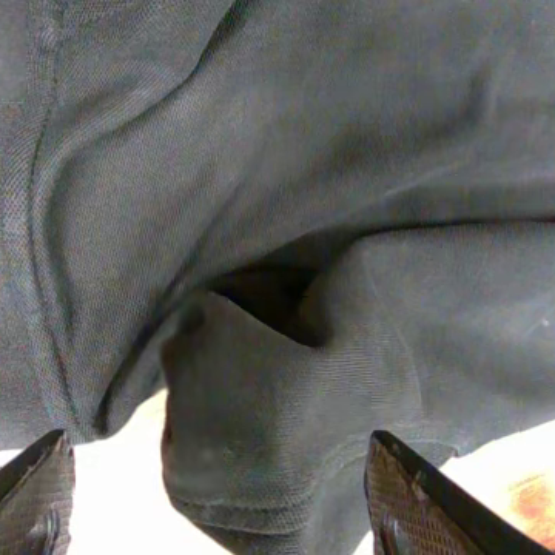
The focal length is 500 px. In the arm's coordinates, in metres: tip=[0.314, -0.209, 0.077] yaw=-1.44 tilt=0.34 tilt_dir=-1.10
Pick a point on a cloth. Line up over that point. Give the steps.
Cloth: at (335, 215)
Going straight down, the gripper lands at: (141, 295)
Error right in the image ≈ 0.074 m
Error up in the image ≈ 0.024 m
Image right, in the arm's axes = (cos(yaw), sin(yaw)) = (cos(-1.44), sin(-1.44)) = (0.130, -0.991)
Image up, in the arm's axes = (-sin(yaw), cos(yaw)) = (0.991, 0.130)
Move = error right × image right + error up × image up = 0.074 × (0.130, -0.991) + 0.024 × (0.991, 0.130) = (0.033, -0.070) m
New position = tip + move = (0.314, -0.209) + (0.033, -0.070) = (0.347, -0.279) m
Length of the move = √(0.033² + (-0.070)²) = 0.077 m
Lined up to begin with (within 0.02 m)? 0.077 ≥ 0.02, so no
